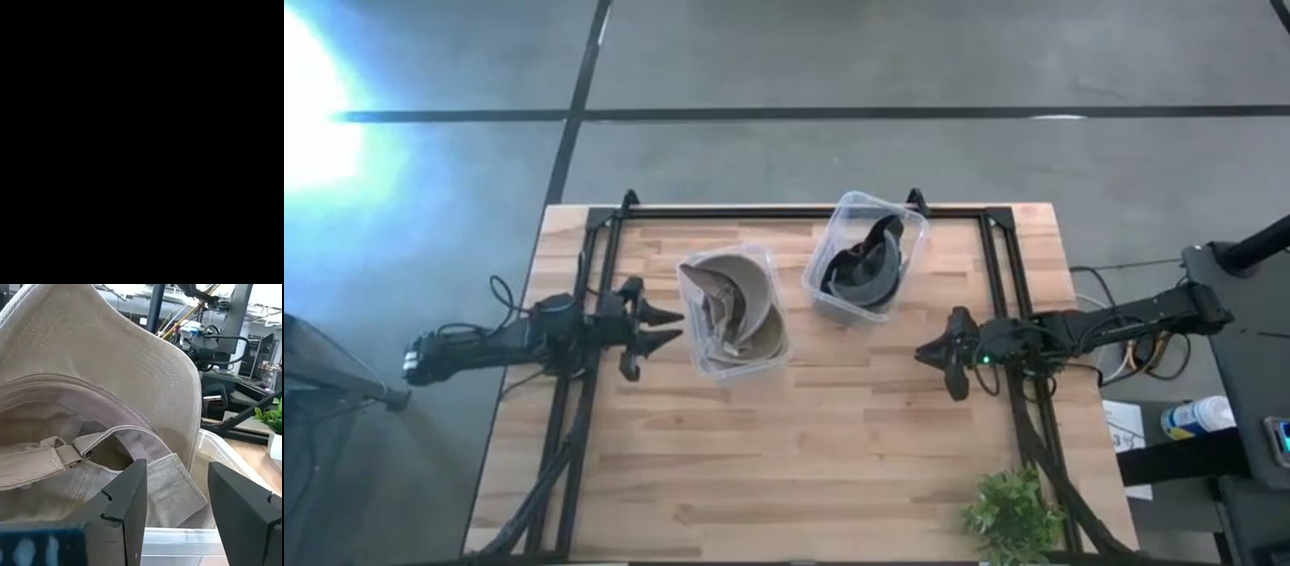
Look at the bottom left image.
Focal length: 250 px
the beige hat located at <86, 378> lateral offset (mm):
63 to the left
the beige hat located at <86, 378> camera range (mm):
187
